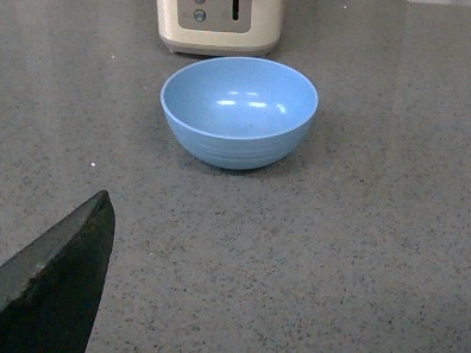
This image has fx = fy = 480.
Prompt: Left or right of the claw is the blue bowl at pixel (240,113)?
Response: The blue bowl? left.

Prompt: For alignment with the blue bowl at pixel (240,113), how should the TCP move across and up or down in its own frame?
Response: The gripper should go 3 centimeters to the left and 17 centimeters down.

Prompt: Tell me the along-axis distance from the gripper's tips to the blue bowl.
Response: 32 centimeters in the pointing direction.

